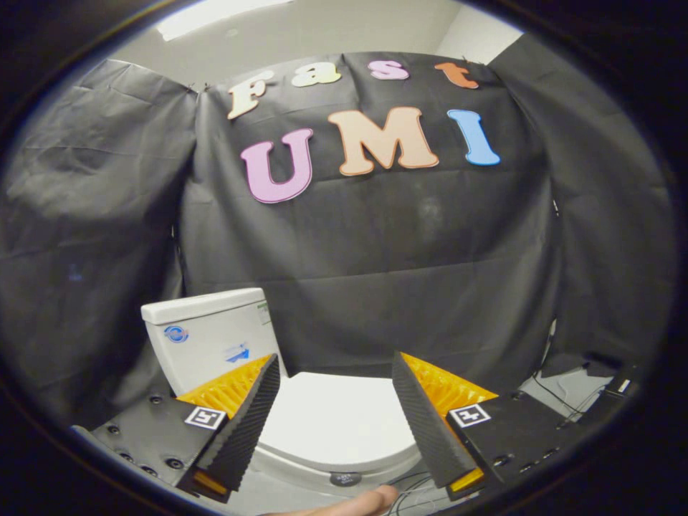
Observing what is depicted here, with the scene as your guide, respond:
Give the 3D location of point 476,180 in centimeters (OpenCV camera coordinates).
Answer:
(48.8, -33.0, 72.3)

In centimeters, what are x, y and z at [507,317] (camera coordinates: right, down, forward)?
(61.3, 24.4, 69.5)

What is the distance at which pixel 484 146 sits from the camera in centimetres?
69.4

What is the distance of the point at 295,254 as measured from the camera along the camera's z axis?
80.1 centimetres

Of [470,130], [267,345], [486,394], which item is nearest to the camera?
[486,394]

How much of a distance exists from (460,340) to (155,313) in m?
0.91

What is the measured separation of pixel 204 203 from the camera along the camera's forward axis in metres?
0.81

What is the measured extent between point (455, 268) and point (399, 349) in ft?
1.25

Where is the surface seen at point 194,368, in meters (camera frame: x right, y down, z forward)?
(-0.320, 0.266, 0.374)

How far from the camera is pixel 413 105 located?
70.9cm

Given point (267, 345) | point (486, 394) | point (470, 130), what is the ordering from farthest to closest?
point (470, 130), point (267, 345), point (486, 394)

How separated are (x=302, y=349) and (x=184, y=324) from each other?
1.567ft

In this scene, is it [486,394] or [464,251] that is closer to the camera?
[486,394]

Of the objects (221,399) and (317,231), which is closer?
(221,399)

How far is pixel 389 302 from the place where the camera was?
76.6cm

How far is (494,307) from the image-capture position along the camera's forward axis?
2.357 feet

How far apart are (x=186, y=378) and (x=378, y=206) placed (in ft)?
2.59

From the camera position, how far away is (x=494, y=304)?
72.1cm

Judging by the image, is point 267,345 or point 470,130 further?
point 470,130

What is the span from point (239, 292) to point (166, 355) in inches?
10.48

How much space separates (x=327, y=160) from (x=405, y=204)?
325 mm

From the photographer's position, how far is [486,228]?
73.8 cm

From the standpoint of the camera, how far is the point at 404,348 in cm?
74.6
